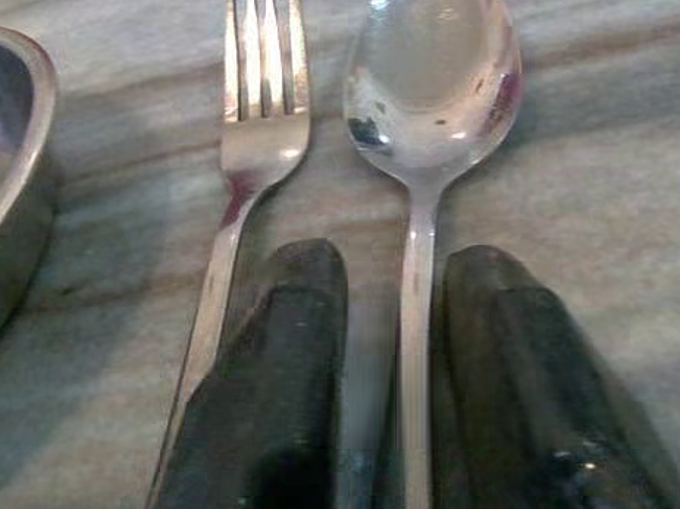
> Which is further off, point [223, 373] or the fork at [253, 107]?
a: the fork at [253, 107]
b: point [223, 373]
a: the fork at [253, 107]
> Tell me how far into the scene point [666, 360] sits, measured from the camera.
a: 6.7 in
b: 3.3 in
b: 3.3 in
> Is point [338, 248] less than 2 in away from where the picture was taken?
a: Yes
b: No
b: No
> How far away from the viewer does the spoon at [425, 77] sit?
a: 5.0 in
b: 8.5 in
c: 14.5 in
a: 5.0 in
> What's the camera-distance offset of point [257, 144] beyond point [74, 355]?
0.9 in.
